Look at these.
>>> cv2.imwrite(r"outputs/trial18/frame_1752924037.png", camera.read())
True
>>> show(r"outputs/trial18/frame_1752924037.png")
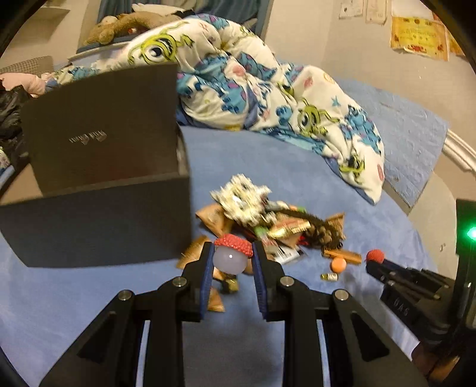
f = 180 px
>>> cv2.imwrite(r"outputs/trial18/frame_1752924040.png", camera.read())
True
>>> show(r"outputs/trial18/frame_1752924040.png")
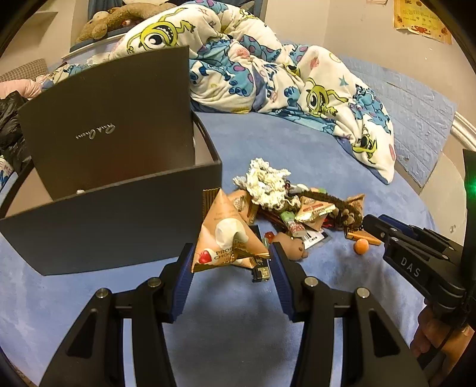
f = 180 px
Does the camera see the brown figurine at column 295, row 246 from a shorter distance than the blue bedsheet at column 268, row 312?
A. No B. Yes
A. No
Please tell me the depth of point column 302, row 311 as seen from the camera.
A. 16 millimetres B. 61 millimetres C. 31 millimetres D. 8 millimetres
B. 61 millimetres
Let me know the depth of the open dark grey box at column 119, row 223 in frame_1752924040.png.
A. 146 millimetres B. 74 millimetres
A. 146 millimetres
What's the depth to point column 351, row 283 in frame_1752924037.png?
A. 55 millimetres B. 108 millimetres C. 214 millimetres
C. 214 millimetres
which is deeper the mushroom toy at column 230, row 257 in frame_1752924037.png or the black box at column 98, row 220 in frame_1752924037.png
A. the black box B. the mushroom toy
A. the black box
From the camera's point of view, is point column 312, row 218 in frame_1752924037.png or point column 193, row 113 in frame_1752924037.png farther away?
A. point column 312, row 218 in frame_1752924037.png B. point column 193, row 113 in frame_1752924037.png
B. point column 193, row 113 in frame_1752924037.png
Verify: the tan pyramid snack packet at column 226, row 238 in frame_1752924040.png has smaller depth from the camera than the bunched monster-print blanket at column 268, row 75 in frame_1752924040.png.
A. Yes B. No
A. Yes
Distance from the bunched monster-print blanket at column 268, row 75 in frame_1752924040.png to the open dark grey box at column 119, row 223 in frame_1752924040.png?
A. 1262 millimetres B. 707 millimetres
B. 707 millimetres
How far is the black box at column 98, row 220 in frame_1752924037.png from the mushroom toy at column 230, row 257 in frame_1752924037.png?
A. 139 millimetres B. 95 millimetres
A. 139 millimetres
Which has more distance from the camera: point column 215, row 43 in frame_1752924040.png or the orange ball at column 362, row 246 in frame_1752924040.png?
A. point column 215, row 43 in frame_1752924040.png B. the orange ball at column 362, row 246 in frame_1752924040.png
A. point column 215, row 43 in frame_1752924040.png
